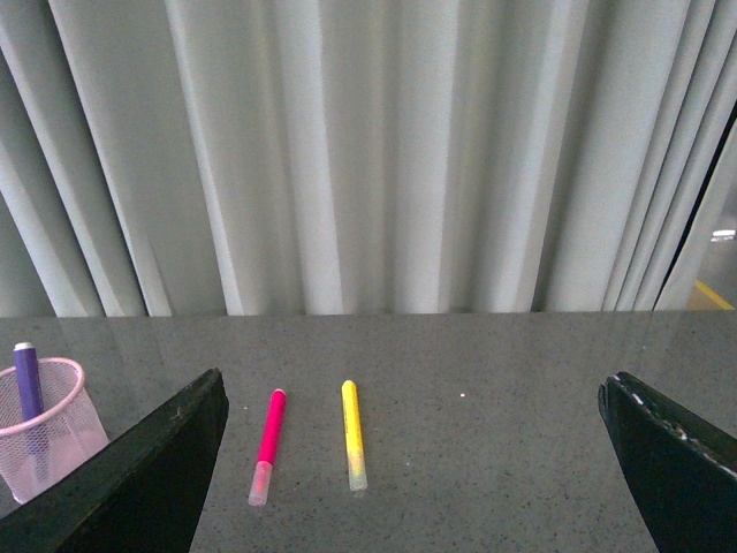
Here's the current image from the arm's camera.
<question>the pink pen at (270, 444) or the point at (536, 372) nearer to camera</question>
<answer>The pink pen at (270, 444)</answer>
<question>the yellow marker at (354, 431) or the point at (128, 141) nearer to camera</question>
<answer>The yellow marker at (354, 431)</answer>
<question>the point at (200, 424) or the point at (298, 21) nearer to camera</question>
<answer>The point at (200, 424)</answer>
